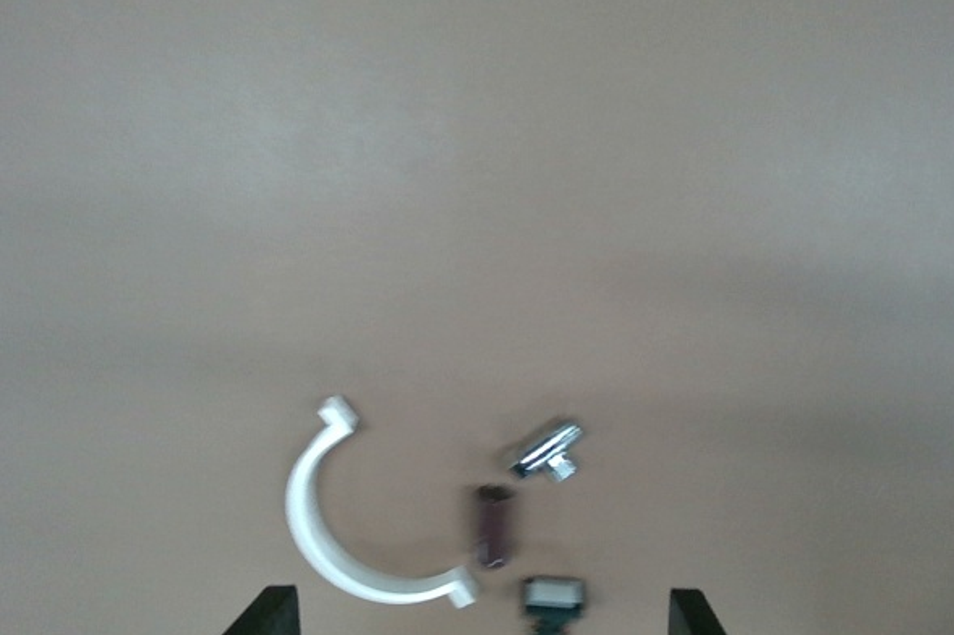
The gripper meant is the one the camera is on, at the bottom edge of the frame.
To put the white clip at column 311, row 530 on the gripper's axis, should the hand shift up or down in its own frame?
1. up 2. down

2

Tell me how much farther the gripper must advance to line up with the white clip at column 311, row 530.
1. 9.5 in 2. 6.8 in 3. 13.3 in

3

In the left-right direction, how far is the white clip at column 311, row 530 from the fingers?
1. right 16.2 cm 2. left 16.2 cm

2

